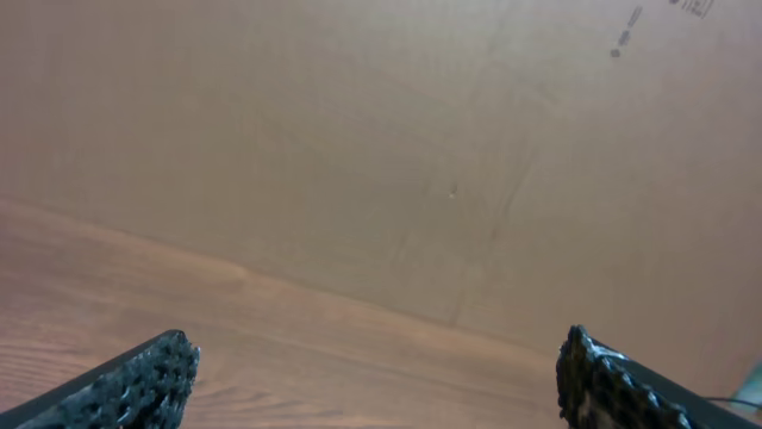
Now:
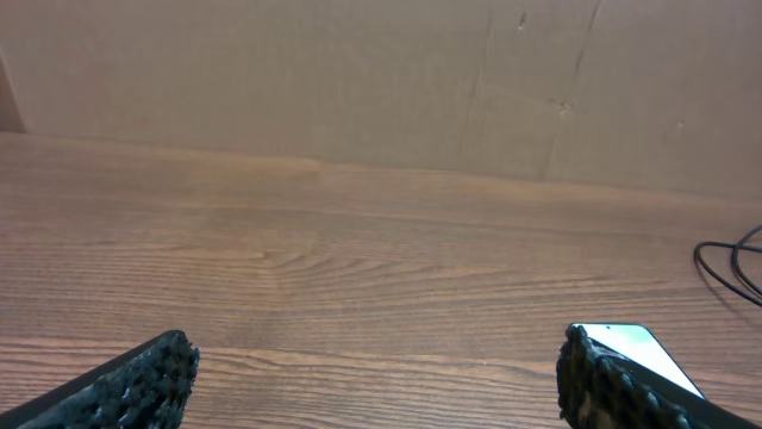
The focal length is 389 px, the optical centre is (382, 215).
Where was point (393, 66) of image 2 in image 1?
[338, 201]
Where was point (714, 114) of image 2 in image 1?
[595, 297]
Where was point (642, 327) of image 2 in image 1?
out of view
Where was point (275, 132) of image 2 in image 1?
[212, 234]
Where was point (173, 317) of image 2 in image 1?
out of view
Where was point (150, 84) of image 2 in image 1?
[98, 162]
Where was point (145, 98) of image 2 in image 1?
[88, 173]
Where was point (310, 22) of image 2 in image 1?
[272, 148]
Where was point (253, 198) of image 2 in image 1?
[169, 301]
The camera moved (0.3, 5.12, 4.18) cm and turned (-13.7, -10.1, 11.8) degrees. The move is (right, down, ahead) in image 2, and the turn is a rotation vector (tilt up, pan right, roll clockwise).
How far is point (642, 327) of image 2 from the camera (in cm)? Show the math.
Match in image 1: out of view, so can't triangulate
Estimated depth ≈ 34.7 cm
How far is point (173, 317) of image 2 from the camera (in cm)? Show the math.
Match in image 1: out of view, so can't triangulate
Estimated depth ≈ 30.9 cm
